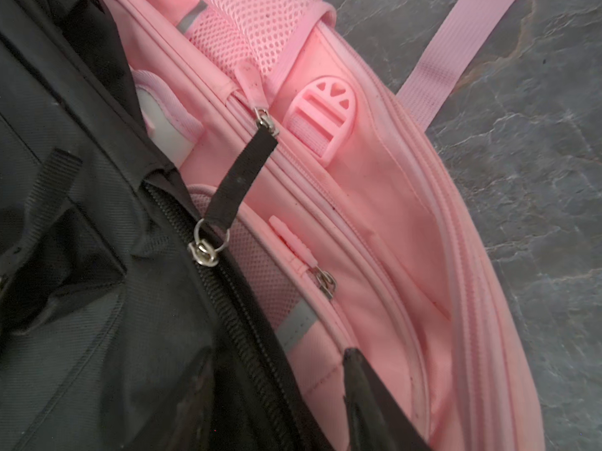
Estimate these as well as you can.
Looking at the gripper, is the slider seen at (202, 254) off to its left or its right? Left
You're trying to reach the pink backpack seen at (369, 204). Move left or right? Right
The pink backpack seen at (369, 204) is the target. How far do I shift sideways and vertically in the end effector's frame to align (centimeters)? 4.5 cm to the right and 2.7 cm up
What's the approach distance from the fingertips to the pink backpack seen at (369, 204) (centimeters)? Roughly 6.1 cm
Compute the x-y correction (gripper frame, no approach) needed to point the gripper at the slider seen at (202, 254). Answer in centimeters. 2.8 cm to the left and 2.6 cm up
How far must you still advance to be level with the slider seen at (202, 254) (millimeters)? Roughly 24 mm
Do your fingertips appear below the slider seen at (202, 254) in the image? Yes
